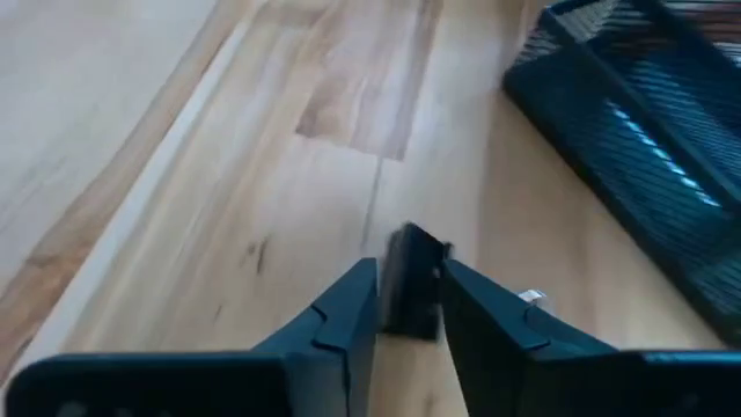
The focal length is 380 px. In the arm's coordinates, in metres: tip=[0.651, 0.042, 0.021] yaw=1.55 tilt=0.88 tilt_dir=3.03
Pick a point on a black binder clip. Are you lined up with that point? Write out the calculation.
Black binder clip: at (413, 304)
Where the gripper would land if lowered straight down: (408, 280)
Offset right in the picture ~ 0.002 m
Offset up in the picture ~ -0.007 m
Picture right, in the arm's axes = (cos(yaw), sin(yaw)) = (cos(1.55), sin(1.55)) = (0.021, 1.000)
Picture up, in the arm's axes = (-sin(yaw), cos(yaw)) = (-1.000, 0.021)
Move = offset right * picture right + offset up * picture up = 0.002 * (0.021, 1.000) + (-0.007) * (-1.000, 0.021) = (0.007, 0.002) m
Goal = tip + move = (0.651, 0.042) + (0.007, 0.002) = (0.658, 0.044) m
Distance to move = sqrt(0.007**2 + 0.002**2) = 0.007 m
Lined up (within 0.02 m)? 0.007 < 0.02, so yes
